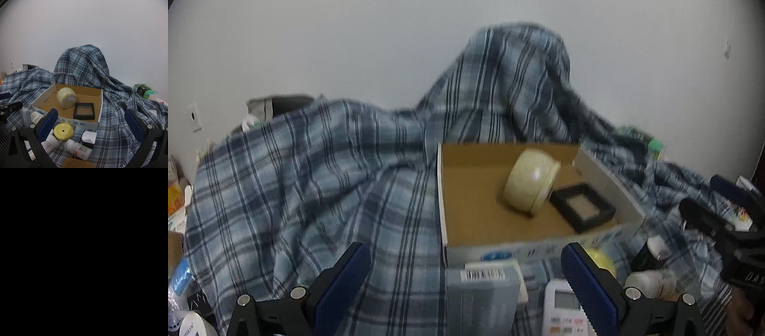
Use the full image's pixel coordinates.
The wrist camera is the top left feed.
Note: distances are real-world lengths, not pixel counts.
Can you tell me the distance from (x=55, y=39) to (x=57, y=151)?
1.916 feet

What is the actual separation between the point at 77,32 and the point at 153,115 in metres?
0.559

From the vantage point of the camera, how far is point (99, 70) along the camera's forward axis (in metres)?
0.318

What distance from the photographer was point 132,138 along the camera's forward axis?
0.466 feet

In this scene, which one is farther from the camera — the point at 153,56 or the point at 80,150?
the point at 153,56

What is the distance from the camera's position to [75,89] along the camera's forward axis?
374 millimetres

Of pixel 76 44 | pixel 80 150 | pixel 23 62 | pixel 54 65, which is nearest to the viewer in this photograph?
pixel 80 150

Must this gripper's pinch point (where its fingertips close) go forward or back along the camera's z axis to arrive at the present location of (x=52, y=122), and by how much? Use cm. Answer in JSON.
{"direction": "back", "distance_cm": 4.2}

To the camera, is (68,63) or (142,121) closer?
(142,121)

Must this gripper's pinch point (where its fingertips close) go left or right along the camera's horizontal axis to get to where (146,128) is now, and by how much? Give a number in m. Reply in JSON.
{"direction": "right", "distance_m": 0.048}

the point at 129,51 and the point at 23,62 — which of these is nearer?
the point at 129,51

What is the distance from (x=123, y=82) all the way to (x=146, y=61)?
220mm

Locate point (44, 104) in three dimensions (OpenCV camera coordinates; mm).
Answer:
(-170, 84, 305)

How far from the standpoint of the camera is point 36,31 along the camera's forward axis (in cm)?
45.5

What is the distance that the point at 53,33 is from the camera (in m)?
0.446

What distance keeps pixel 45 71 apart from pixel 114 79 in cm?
40.2

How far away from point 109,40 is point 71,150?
0.510 meters

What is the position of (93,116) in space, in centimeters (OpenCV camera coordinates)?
(2.8, 10.0, 23.3)

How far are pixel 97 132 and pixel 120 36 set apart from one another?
482 mm

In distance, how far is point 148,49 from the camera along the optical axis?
340 mm

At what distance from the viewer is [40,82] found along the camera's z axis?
0.430 meters

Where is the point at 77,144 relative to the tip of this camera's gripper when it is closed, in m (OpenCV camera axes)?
(-0.029, 0.090, 0.010)

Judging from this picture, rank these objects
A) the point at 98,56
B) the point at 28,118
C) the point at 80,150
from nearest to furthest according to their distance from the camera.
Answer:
1. the point at 80,150
2. the point at 28,118
3. the point at 98,56

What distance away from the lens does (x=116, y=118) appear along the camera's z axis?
0.220 m

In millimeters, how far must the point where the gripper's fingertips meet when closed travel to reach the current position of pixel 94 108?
173

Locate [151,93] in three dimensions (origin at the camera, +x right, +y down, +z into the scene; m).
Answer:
(0.327, 0.045, 0.282)

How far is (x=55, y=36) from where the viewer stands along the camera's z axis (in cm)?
45.3
